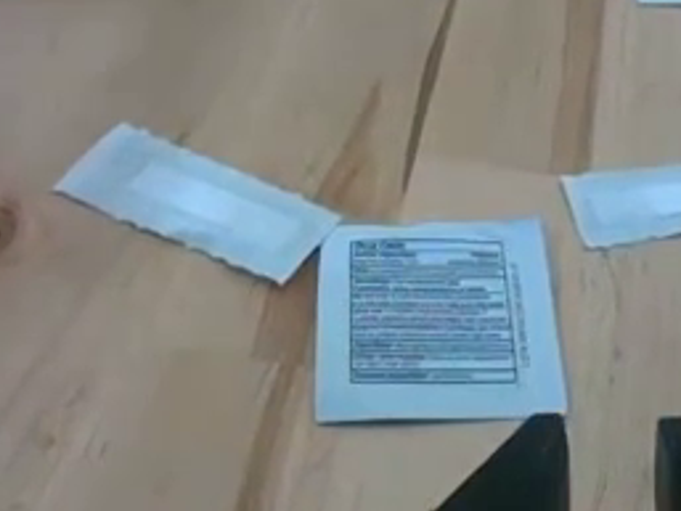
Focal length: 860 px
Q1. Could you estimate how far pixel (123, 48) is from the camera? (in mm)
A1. Looking through the camera, pixel (123, 48) is about 241 millimetres away.

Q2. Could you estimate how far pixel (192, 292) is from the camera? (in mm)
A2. Looking through the camera, pixel (192, 292) is about 193 millimetres away.

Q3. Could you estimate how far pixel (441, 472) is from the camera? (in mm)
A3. Looking through the camera, pixel (441, 472) is about 163 millimetres away.

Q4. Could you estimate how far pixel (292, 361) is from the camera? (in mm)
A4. Looking through the camera, pixel (292, 361) is about 181 millimetres away.

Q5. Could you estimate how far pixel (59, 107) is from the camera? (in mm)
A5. Looking through the camera, pixel (59, 107) is about 229 millimetres away.

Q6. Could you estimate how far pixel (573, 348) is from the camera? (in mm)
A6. Looking through the camera, pixel (573, 348) is about 178 millimetres away.

